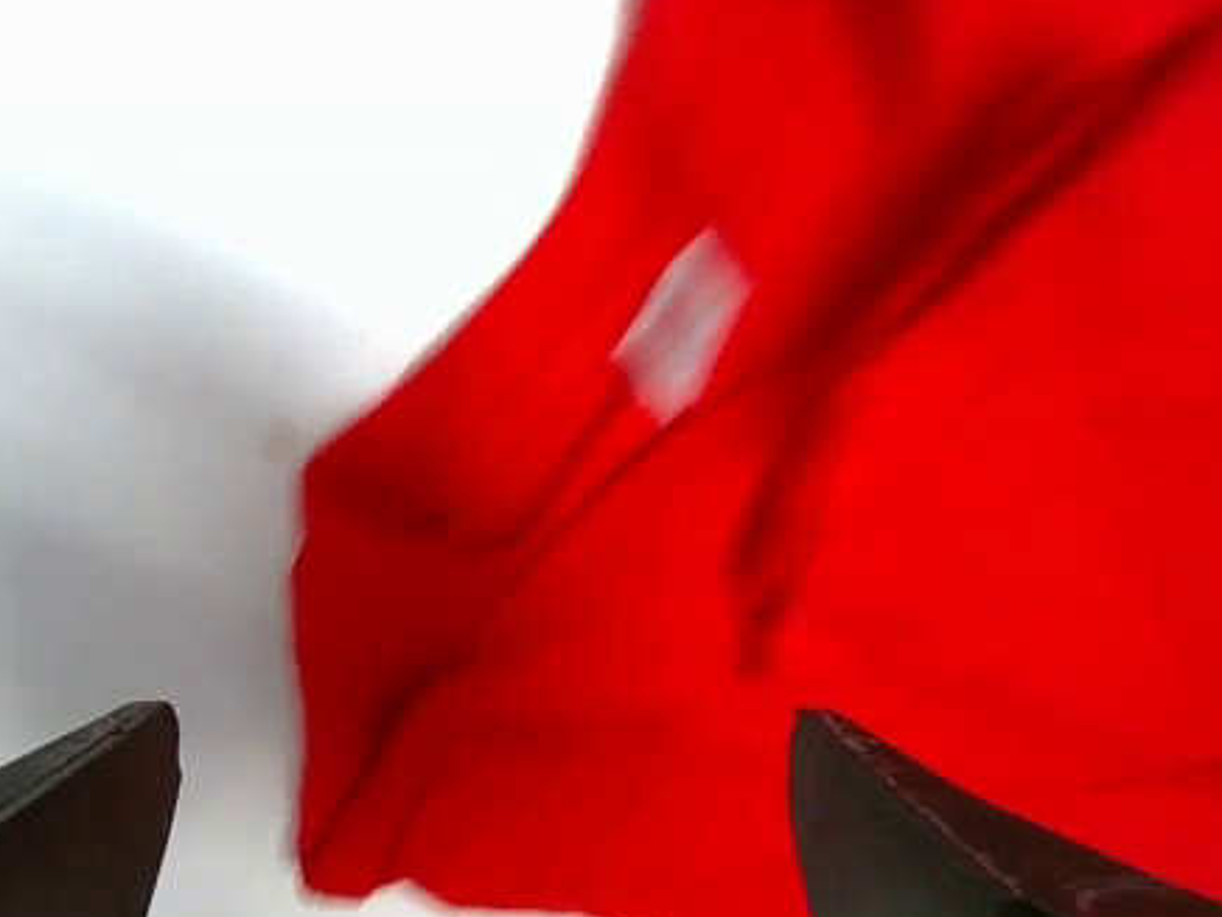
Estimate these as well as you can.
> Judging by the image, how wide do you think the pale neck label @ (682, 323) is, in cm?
1.9 cm
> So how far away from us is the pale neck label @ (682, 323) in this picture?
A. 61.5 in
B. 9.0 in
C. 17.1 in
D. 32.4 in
B.
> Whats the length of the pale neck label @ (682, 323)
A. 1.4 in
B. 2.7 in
A.
